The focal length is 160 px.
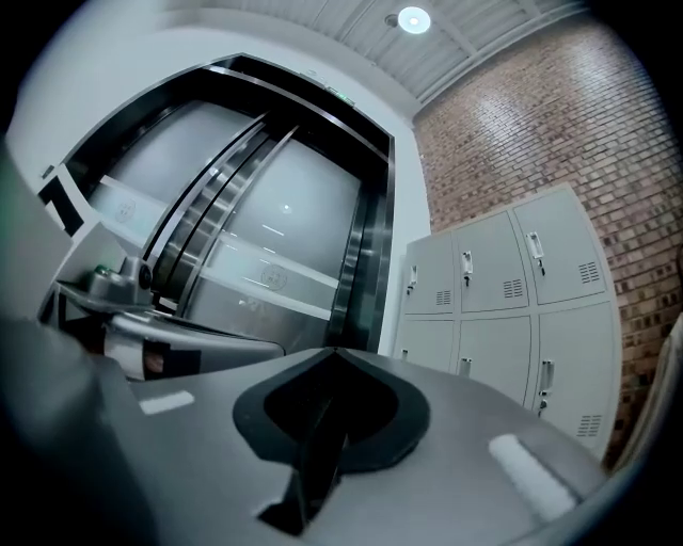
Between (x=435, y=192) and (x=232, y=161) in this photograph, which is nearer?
(x=232, y=161)

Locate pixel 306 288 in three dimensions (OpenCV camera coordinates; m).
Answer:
(-0.183, 0.096, 0.848)

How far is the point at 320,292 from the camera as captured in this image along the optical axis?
34.81 inches

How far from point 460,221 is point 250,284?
4.995 feet

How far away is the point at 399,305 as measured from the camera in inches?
34.65

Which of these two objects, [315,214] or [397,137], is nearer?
[315,214]

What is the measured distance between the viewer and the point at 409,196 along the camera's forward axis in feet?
4.190

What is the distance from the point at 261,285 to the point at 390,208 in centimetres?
90.5

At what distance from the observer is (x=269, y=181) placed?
2.836 feet

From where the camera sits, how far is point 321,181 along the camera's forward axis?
1.065 m

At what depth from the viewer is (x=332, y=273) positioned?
3.111ft

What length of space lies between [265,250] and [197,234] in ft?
1.105

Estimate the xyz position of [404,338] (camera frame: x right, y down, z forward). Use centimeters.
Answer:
(31.9, 34.0, 73.9)

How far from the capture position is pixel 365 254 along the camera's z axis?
100.2 cm

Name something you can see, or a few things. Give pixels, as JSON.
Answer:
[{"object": "lockers", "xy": [512, 288]}]

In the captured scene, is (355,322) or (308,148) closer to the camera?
(355,322)

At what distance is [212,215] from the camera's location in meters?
0.643

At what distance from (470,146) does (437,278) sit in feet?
5.325
